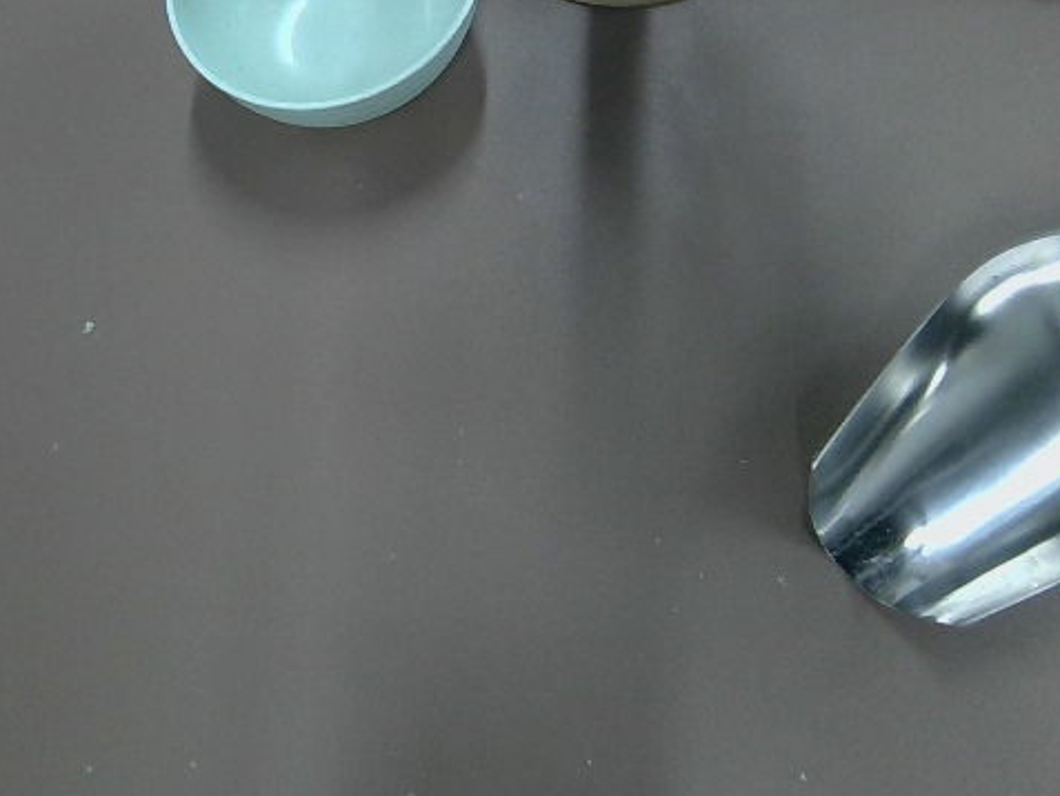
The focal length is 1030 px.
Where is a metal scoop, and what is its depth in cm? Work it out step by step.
Position in the image: (950, 485)
Edge pixels: (950, 296), (950, 623)
Size in the image = 623 - 296 = 327 px
True size ≈ 10.8 cm
Distance from the camera = focal length × true size / size in the image = 1030 × 10.8 / 327 = 34.0 cm
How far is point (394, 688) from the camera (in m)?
0.38
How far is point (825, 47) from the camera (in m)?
0.42
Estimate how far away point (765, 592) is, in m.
0.36
